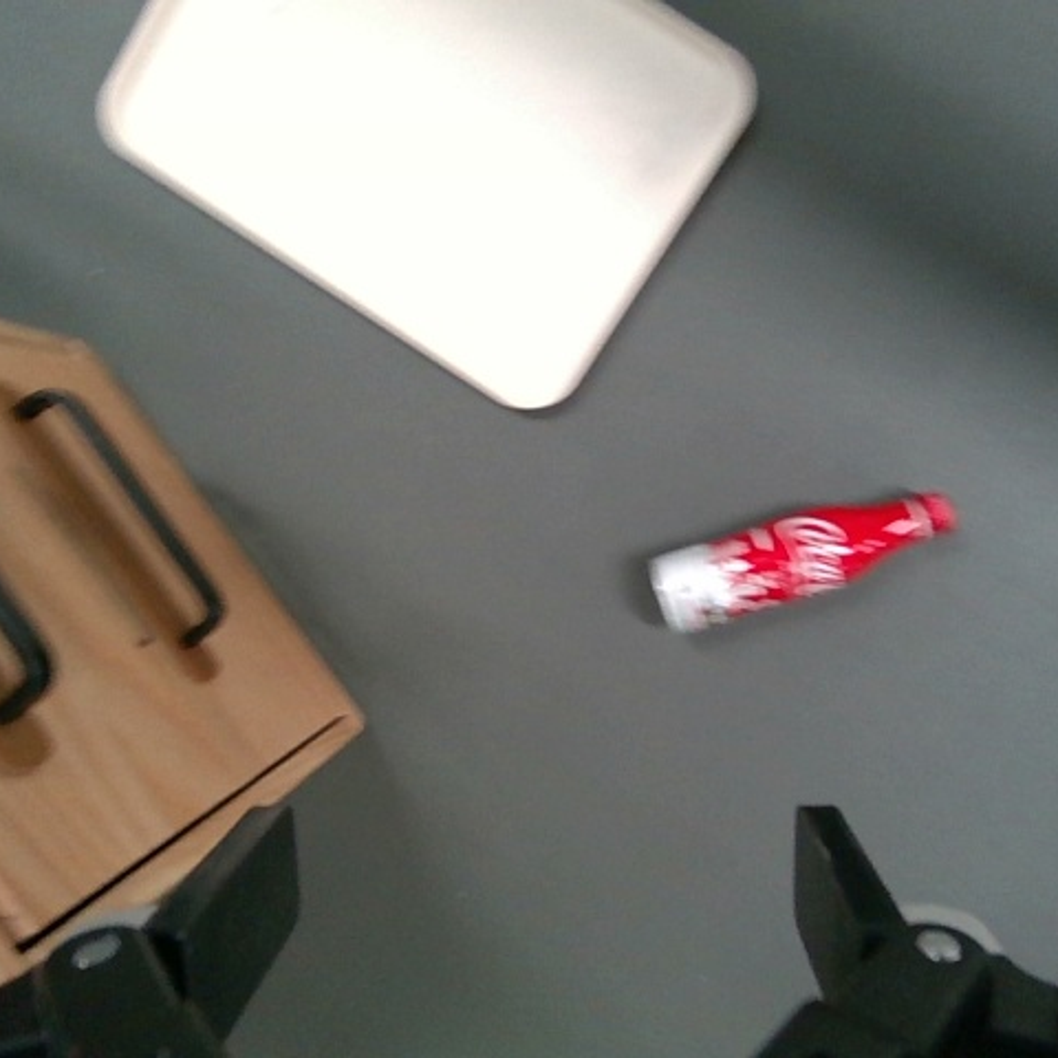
**Would moving the gripper rightward in the image take it from the bottle at [807, 552] toward the handle at [42, 397]?**
no

**Tapping the handle at [42, 397] on its left side as the camera sees it: will that move the handle at [42, 397] away from the bottle at [807, 552]?**
no

